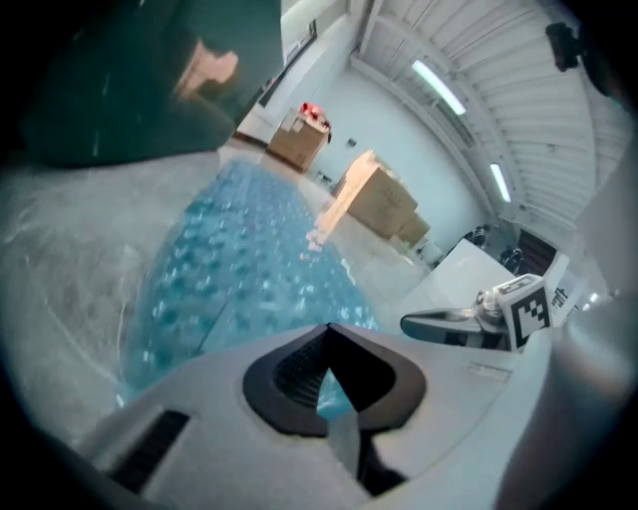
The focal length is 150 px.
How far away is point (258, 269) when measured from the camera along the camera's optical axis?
0.787 feet

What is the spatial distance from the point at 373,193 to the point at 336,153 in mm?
2413

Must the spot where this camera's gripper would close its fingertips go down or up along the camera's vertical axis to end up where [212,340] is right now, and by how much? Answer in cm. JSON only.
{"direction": "down", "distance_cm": 3.8}

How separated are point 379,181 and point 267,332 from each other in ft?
4.067

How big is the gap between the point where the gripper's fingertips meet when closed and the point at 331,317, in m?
0.157

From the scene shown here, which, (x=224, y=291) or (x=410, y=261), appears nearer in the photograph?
(x=224, y=291)

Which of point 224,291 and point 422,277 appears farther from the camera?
point 422,277

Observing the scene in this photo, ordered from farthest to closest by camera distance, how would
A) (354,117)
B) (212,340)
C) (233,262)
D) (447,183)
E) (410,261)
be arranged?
(447,183)
(354,117)
(410,261)
(233,262)
(212,340)

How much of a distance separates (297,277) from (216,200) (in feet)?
0.867

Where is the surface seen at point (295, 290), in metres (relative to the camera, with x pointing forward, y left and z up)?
(0.255, 0.049, -0.065)

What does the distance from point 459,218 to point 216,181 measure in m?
5.434

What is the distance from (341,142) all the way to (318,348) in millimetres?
3625

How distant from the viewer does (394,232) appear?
4.413ft

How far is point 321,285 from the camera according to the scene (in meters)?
0.308

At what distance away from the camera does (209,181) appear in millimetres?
340

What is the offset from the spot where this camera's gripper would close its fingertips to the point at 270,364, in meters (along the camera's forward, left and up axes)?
(-0.053, 0.032, 0.003)

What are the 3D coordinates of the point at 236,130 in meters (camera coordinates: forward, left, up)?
(1.114, 0.853, 1.204)

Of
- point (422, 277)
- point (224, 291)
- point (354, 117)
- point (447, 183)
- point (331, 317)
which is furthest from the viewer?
point (447, 183)

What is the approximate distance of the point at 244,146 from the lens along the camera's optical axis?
3.590 ft

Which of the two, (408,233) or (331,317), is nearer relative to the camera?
(331,317)

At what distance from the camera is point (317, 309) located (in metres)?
0.251

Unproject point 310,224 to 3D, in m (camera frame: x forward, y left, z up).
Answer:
(0.531, 0.047, 0.103)

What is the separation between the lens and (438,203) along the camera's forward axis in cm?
335.1

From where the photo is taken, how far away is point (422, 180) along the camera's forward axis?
3.089 meters

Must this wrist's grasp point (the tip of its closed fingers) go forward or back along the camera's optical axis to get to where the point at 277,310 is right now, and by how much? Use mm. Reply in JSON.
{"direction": "forward", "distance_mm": 94}

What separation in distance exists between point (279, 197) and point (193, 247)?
434 mm

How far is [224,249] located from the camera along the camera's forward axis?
22.2 cm
